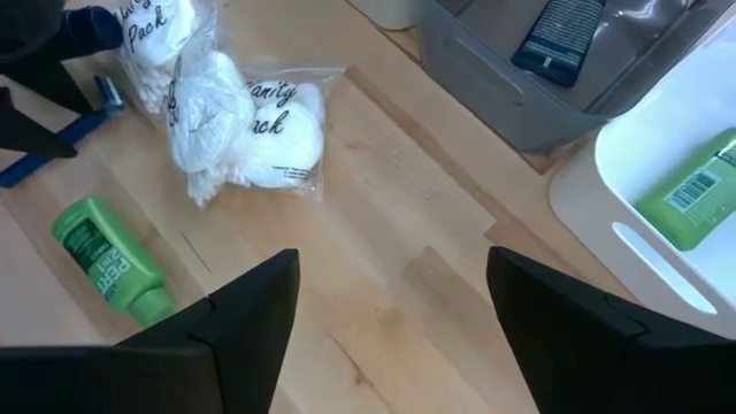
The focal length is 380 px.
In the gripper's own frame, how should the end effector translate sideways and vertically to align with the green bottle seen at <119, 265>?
16.9 cm left; 6.4 cm down
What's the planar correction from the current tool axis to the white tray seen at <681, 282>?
13.9 cm right; 4.1 cm down
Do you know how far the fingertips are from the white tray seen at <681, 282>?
approximately 15.6 cm
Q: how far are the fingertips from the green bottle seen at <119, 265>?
approximately 21.4 cm
